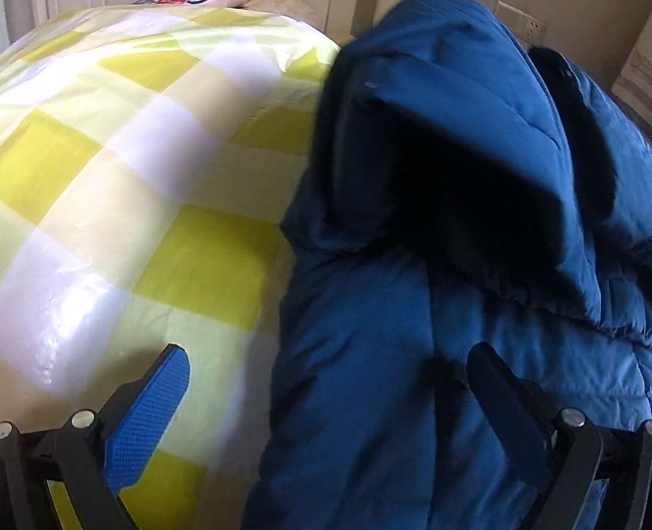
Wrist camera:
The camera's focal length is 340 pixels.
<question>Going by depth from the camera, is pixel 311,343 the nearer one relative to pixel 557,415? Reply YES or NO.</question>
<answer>NO</answer>
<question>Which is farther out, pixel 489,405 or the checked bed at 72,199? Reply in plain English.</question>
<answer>Probably the checked bed at 72,199.</answer>
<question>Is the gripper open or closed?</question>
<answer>It is open.</answer>
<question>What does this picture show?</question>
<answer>A robot gripper is held over a checked, shiny covering with a dark blue quilted, padded item lying beside it.</answer>
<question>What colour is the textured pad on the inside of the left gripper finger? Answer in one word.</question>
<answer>Blue</answer>
